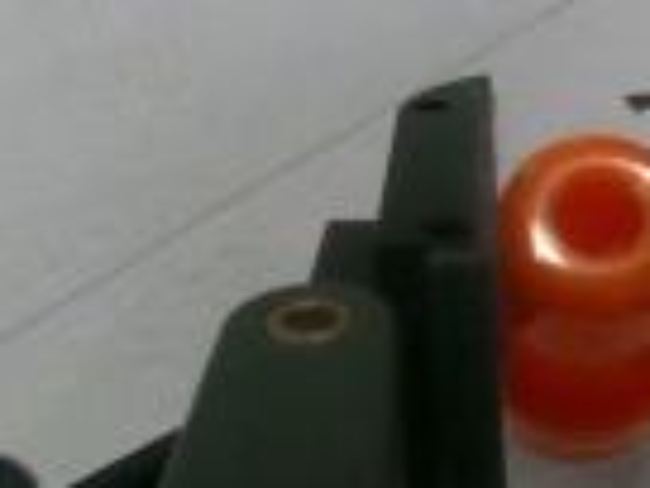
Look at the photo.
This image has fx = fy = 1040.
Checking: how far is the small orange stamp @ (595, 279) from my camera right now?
99 mm

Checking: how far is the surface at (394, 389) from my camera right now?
72 mm

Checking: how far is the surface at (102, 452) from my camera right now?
131 mm

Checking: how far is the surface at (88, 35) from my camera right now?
164 mm

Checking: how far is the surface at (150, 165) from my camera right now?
151 mm

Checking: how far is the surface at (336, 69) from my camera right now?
152 mm

